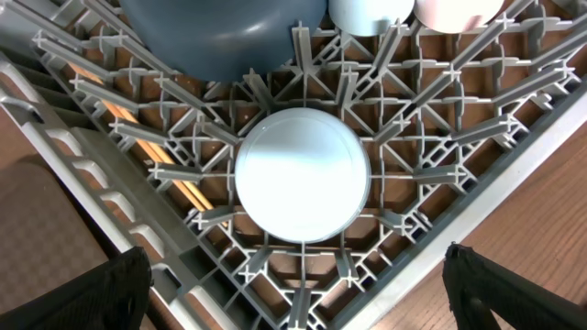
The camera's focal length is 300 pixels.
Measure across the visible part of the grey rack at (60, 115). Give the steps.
True size ~ 41.3 cm
Edges: (49, 164), (539, 164)
Size in the image = 539 - 49 = 490 px
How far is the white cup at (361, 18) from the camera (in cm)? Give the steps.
True size ~ 6.3 cm
Edges: (331, 18), (405, 18)
Size in the image = 405 - 331 = 74 px
Depth = focal length * true size / size in the image = 300 * 6.3 / 74 = 25.5 cm
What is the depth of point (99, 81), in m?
0.324
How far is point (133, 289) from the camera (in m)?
0.086
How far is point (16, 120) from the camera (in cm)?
24.0
